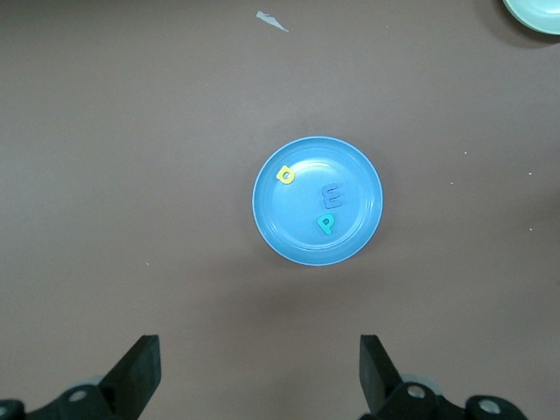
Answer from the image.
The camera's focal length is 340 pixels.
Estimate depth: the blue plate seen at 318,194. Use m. 0.531 m.
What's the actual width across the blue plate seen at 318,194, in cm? 19.6 cm.
